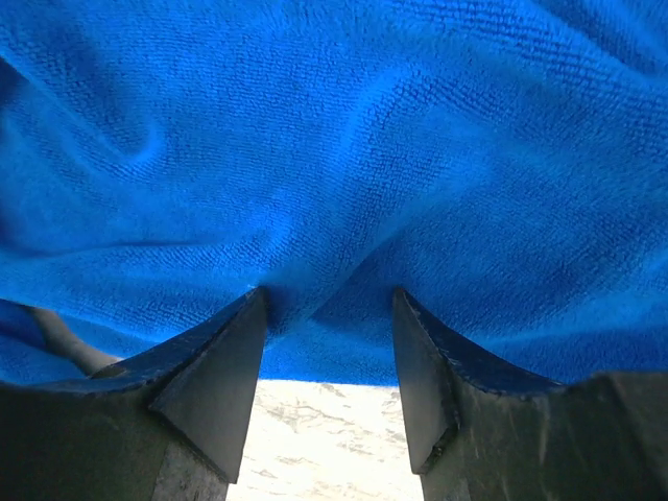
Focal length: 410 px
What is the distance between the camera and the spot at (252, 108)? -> From where the picture was taken, the spot at (252, 108) is about 12.1 centimeters away.
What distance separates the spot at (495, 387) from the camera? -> The scene depth at the spot at (495, 387) is 6.5 centimeters.
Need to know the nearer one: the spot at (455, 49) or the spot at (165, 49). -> The nearer to the camera, of the spot at (455, 49) and the spot at (165, 49), is the spot at (455, 49).
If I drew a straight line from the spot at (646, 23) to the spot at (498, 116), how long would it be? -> distance from the spot at (646, 23) to the spot at (498, 116) is roughly 3.5 centimeters
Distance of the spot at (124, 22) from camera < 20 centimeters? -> yes
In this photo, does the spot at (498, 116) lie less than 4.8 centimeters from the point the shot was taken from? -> no
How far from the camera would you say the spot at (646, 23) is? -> Measured from the camera, the spot at (646, 23) is 9.0 centimeters away.
